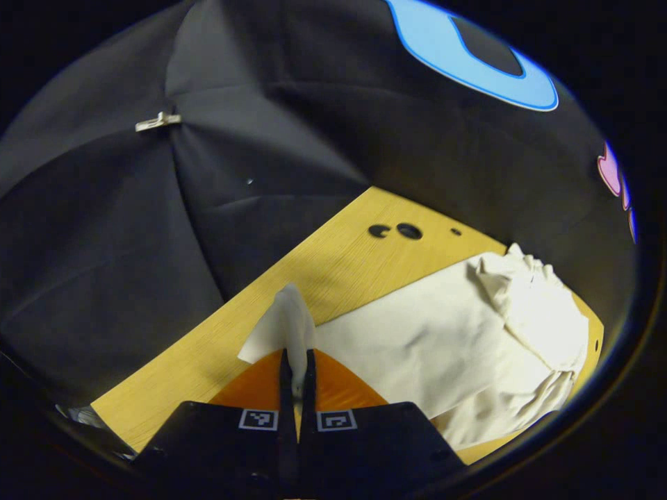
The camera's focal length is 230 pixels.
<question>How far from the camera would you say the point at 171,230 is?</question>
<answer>438 mm</answer>
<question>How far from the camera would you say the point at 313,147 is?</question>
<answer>466 mm</answer>
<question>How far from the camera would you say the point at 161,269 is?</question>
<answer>454 mm</answer>
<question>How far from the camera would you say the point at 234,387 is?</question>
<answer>81 mm</answer>
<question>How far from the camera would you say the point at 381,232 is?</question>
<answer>416 mm</answer>
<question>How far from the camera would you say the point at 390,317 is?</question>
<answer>277 mm</answer>
